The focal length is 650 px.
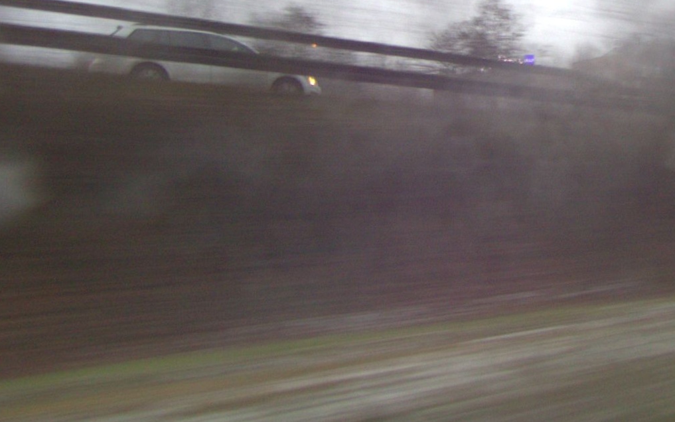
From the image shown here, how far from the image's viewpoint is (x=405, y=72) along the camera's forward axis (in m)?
9.99

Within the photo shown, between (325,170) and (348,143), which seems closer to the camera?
(348,143)

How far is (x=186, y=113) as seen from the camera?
353 inches

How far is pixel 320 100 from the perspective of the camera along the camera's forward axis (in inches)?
351

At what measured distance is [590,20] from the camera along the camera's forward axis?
10.6 meters

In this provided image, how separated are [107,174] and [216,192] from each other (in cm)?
128

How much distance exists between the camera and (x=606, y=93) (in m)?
10.6

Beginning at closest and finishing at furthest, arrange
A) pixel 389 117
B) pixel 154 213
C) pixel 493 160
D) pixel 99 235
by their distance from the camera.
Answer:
1. pixel 99 235
2. pixel 154 213
3. pixel 389 117
4. pixel 493 160

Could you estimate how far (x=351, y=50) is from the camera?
8077 millimetres

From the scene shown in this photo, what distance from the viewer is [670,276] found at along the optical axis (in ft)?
27.9

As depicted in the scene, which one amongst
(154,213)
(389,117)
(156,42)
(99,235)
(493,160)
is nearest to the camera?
(156,42)

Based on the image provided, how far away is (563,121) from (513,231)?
2.43m

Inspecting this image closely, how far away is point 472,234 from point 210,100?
3.99 metres

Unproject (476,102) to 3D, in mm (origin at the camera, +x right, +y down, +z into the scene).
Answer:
(2217, -1661, 10171)

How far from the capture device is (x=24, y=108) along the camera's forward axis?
6.98 meters

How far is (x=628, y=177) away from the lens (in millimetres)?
11249

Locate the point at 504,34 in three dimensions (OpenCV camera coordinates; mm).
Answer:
(2614, -2682, 9889)

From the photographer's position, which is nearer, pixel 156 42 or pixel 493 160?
pixel 156 42

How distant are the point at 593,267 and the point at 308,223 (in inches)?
157

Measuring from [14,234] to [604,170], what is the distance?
8632 mm

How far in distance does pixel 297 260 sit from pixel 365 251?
35.3 inches

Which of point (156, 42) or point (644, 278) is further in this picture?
point (644, 278)

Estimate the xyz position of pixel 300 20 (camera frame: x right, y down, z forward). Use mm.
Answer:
(-440, -2254, 8068)
